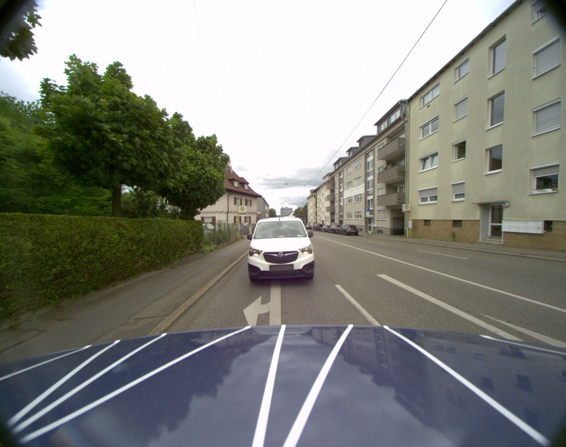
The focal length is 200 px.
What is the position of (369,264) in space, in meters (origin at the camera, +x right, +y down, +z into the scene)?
(3.32, 1.50, 7.71)

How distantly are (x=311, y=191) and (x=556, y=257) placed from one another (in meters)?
72.9

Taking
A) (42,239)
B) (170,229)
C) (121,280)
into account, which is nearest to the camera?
(42,239)

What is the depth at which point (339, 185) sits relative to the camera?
137 feet

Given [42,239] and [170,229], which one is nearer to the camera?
[42,239]

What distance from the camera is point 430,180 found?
16851 millimetres

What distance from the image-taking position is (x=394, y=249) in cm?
1224

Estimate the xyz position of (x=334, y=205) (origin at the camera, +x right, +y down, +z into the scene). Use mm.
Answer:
(12319, -5050, 48840)

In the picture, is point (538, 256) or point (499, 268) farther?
point (538, 256)

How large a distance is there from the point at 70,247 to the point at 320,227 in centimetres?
4431

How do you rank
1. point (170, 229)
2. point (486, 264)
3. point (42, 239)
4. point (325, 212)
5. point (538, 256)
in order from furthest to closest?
point (325, 212) > point (538, 256) > point (486, 264) > point (170, 229) > point (42, 239)

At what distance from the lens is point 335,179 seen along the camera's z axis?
45159mm

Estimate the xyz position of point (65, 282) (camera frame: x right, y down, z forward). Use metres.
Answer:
(-3.82, 1.00, 3.48)

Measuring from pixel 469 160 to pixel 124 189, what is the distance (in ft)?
61.6

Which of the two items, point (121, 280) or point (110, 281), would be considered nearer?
point (110, 281)

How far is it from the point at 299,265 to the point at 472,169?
50.5ft

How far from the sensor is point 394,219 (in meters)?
23.0

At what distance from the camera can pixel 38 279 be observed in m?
3.04

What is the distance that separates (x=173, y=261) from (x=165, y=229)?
4.15ft

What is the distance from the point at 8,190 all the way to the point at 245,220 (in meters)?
26.3

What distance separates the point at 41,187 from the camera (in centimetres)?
767

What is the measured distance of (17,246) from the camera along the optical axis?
285 cm

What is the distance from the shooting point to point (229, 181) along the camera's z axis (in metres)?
29.9
